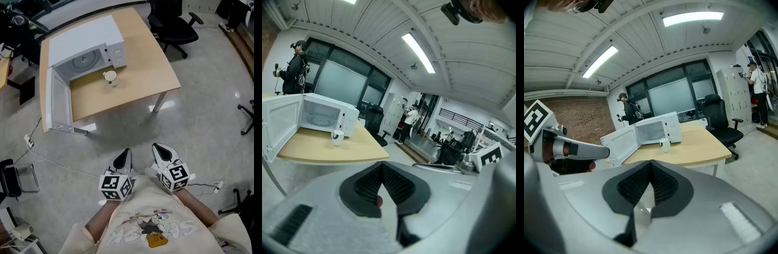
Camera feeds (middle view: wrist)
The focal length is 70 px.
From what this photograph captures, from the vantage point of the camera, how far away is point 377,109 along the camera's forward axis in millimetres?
1719

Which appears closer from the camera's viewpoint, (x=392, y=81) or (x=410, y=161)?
(x=410, y=161)

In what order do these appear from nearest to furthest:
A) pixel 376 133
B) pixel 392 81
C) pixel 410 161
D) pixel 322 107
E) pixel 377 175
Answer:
pixel 377 175 → pixel 322 107 → pixel 376 133 → pixel 410 161 → pixel 392 81

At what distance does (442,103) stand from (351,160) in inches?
327.71

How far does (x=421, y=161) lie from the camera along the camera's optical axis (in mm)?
2349

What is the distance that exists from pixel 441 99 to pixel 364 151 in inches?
314.60

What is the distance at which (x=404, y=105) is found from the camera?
3.254 m

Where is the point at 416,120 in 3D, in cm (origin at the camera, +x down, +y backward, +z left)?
(-24.1, -289.4, -105.9)

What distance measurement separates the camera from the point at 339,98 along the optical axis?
2233 millimetres

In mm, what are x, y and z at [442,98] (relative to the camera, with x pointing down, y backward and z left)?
(-2589, -6203, -5063)

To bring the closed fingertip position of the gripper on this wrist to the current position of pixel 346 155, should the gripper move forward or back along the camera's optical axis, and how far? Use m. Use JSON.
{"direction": "forward", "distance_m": 0.296}

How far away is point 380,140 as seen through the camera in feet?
5.158

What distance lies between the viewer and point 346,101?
95.63 inches

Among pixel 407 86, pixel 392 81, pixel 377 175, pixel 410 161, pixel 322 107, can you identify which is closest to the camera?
pixel 377 175

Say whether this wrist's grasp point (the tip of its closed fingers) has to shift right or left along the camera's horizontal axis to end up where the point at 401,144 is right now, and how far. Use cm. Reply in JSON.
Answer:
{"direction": "right", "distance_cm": 49.0}

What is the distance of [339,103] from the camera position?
0.494 m

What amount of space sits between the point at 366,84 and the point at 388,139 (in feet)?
7.859

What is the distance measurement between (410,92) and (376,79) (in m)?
1.925

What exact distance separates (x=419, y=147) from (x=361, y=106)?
305.5 centimetres

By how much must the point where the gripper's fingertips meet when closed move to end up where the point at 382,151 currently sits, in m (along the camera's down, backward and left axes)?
(0.170, -0.549, 0.050)

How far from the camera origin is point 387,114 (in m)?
2.856

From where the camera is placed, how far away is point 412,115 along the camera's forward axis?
9.236ft

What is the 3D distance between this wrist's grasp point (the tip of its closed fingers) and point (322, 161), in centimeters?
39.7

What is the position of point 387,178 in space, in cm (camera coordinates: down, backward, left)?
(7.0, -8.9, 0.0)

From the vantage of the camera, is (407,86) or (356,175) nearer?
(356,175)

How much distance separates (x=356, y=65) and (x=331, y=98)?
1526mm

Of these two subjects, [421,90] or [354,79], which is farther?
[421,90]
